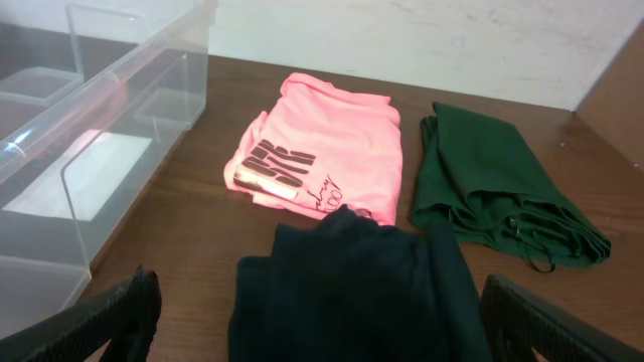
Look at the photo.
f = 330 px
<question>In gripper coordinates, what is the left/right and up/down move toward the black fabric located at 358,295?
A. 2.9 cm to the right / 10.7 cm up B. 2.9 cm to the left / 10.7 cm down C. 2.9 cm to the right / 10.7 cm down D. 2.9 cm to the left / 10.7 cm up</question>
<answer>C</answer>
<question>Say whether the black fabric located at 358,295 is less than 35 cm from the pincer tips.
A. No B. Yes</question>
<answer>B</answer>
